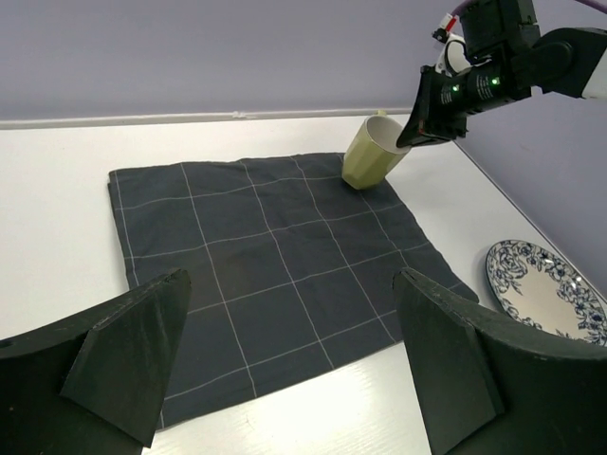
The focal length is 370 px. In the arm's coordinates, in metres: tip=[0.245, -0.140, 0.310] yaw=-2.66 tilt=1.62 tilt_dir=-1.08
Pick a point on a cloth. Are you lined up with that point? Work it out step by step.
Cloth: pixel (291, 255)
Where the gripper would land, going straight down: (223, 444)
Gap right in the image ~ 0.061 m
Gap up in the image ~ 0.242 m
Image right, in the arm's axes = (cos(yaw), sin(yaw)) = (cos(-2.66), sin(-2.66)) = (-0.886, -0.463)
Image up, in the arm's axes = (-sin(yaw), cos(yaw)) = (0.463, -0.886)
Move = gap right * image right + gap up * image up = 0.061 * (-0.886, -0.463) + 0.242 * (0.463, -0.886) = (0.058, -0.243) m
Goal = tip + move = (0.245, -0.140) + (0.058, -0.243) = (0.303, -0.383) m
Distance to move = sqrt(0.058**2 + (-0.243)**2) = 0.250 m
Lined up (within 0.02 m)? 0.250 >= 0.02, so no
